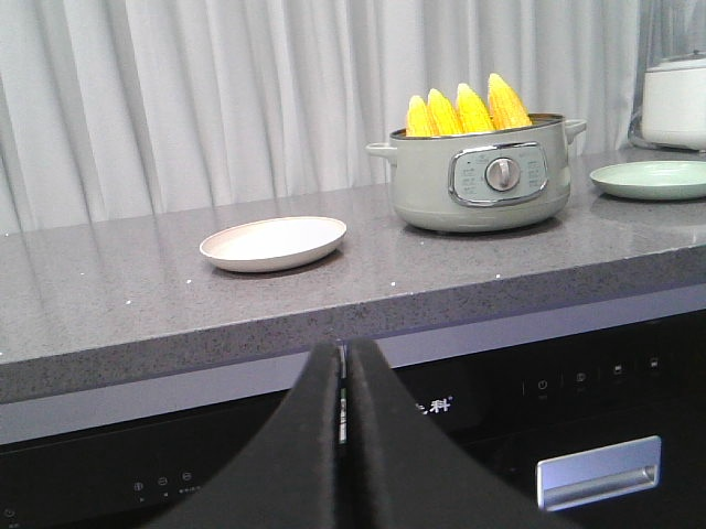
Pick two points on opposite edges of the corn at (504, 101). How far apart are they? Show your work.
Physical span ≈ 4.2 cm
Edges: (490, 107), (517, 96)
Span in the image = √((517 − 490)² + (107 − 96)²) = 29 px
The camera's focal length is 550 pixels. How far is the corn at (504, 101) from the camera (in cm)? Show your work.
Distance from the camera = focal length × physical span / span in the image = 550 × 4.2 / 29 = 79.7 cm
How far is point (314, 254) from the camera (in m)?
0.67
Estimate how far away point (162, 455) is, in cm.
57.3
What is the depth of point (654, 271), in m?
0.60
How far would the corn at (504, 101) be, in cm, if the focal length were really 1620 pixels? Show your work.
Distance from the camera = focal length × physical span / span in the image = 1620 × 4.2 / 29 = 234.6 cm
